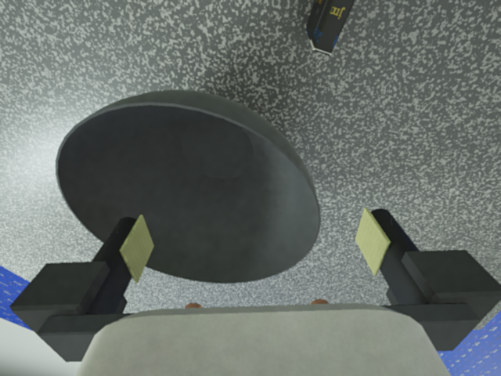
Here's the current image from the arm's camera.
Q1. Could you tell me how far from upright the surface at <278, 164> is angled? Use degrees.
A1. 39

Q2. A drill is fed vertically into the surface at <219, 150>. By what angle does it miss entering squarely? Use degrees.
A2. 0

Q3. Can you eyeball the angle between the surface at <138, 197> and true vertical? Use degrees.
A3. 29

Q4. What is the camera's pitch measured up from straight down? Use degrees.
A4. 43

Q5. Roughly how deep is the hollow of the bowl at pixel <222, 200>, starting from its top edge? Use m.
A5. 0.086

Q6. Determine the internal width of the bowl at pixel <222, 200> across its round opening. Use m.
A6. 0.163

